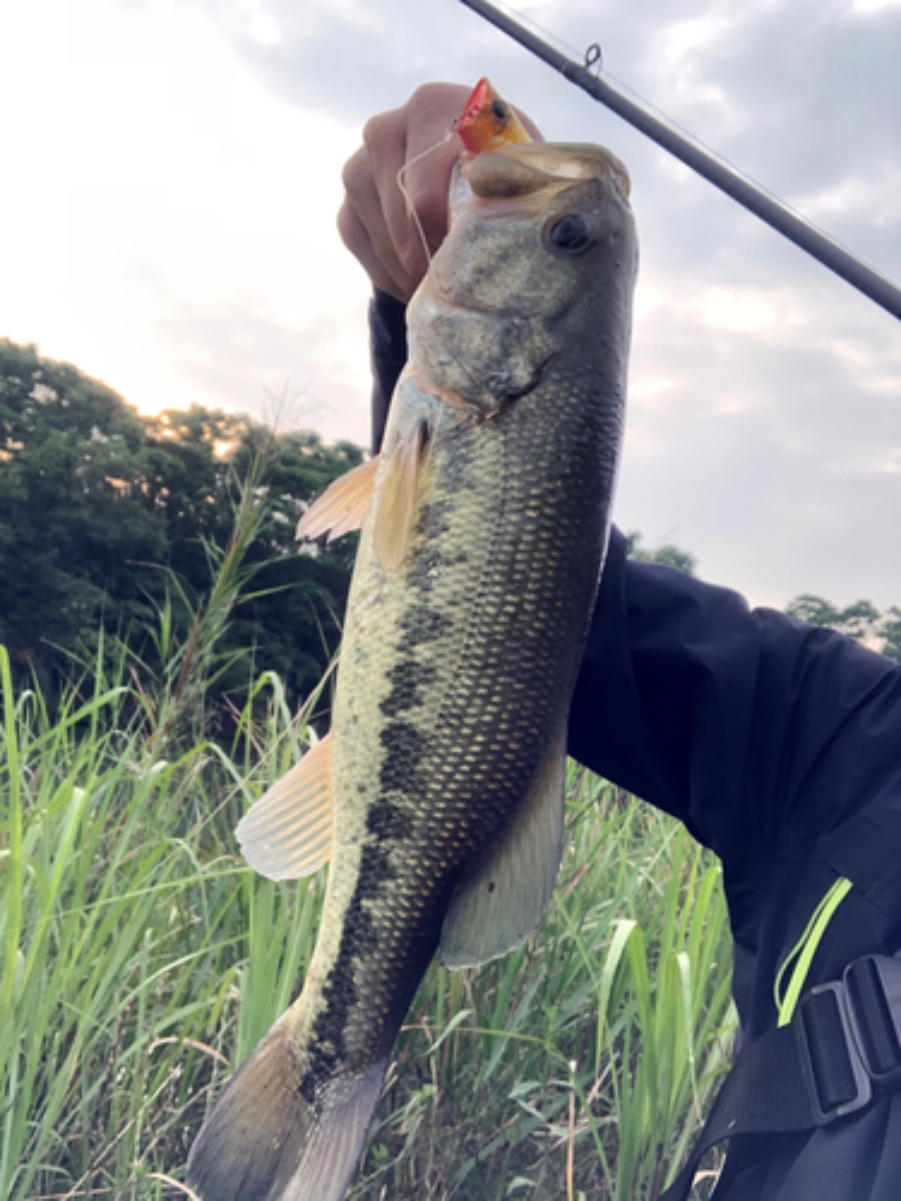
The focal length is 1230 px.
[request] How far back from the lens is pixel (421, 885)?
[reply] 20.5 in.
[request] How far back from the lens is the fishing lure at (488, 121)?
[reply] 19.9 in.
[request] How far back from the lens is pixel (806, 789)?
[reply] 25.8 in.
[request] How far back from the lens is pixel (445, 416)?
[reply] 20.8 in.
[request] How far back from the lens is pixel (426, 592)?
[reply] 20.4 in.
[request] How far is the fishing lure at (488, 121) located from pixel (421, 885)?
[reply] 12.6 in.
